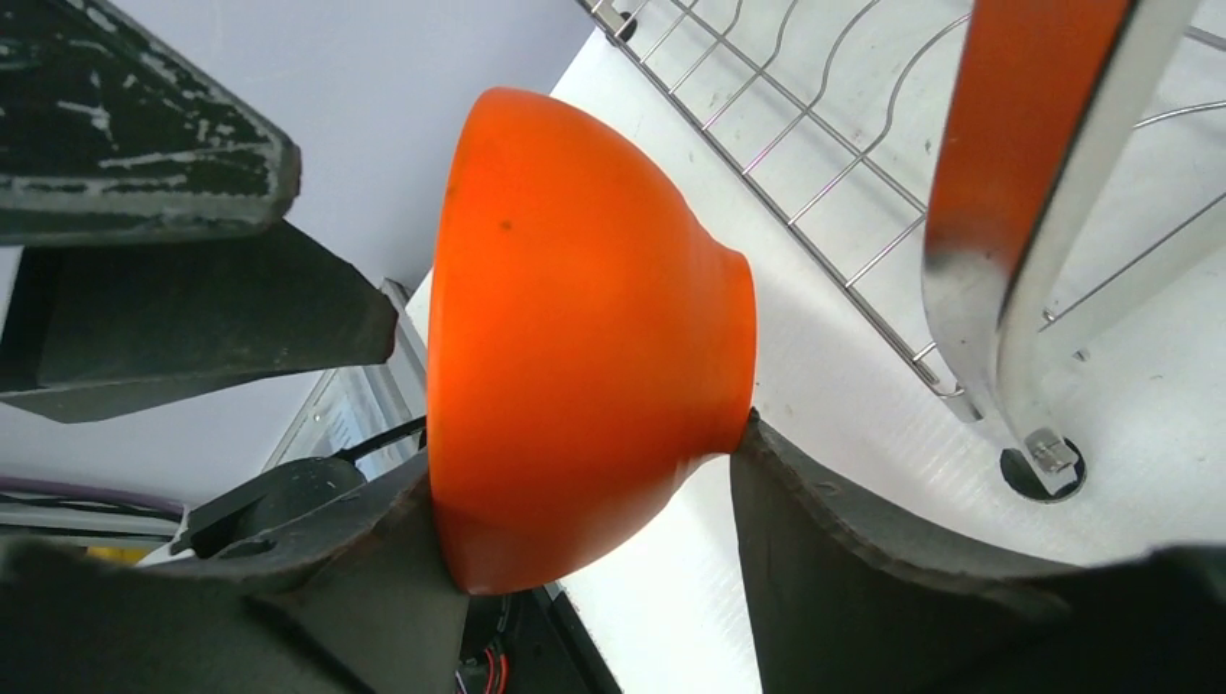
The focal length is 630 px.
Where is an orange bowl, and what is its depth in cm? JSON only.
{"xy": [593, 321], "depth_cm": 10.0}
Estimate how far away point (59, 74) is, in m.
0.080
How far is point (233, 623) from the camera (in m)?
0.050
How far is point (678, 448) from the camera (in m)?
0.116
